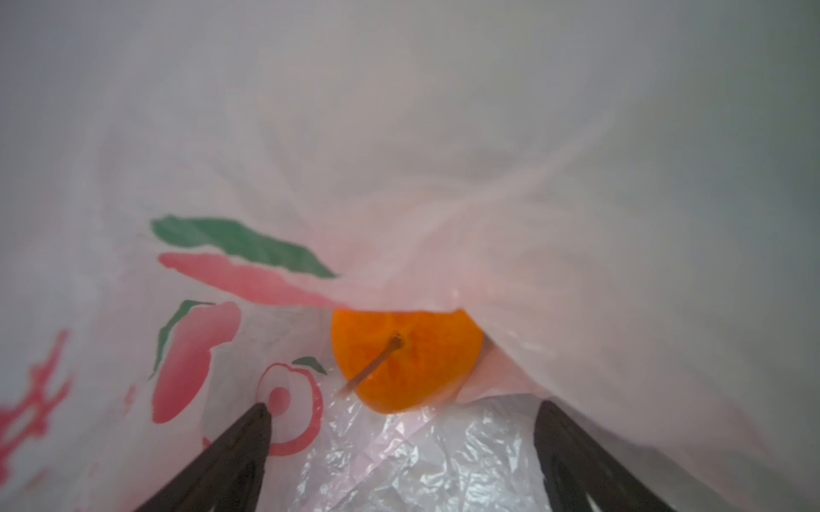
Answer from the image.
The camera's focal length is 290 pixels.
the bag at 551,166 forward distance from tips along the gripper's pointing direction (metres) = 0.077
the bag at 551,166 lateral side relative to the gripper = right
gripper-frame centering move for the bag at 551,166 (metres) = 0.069 to the right; 0.062 up
